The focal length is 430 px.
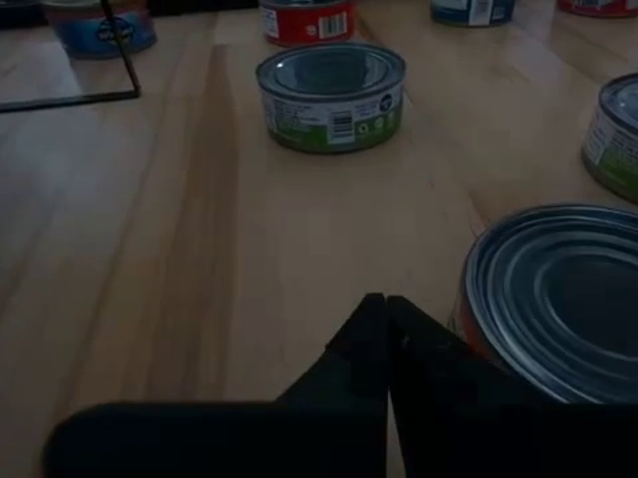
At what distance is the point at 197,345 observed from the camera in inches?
5.87

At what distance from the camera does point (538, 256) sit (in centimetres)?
11.9

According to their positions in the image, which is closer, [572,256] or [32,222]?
[572,256]

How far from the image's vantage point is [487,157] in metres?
0.222

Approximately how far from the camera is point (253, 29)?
0.415m

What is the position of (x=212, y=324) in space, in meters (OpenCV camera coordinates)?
(-0.038, 0.030, 0.155)

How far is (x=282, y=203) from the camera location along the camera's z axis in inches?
8.10

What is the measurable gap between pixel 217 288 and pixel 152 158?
11.5cm

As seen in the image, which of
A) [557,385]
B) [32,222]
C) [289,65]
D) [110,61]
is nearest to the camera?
[557,385]

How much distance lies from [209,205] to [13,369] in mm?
98

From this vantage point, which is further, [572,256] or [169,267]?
[169,267]

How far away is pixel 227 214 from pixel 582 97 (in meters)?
0.237

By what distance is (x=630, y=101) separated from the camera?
18.9cm

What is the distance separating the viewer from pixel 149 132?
0.273 m

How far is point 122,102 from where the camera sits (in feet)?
1.013

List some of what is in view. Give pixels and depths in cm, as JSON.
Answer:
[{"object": "silver tin lid", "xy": [604, 304], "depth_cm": 10.7}]

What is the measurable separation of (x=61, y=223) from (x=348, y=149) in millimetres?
143

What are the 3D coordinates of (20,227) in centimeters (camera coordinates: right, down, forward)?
(-13.8, -0.5, 20.9)
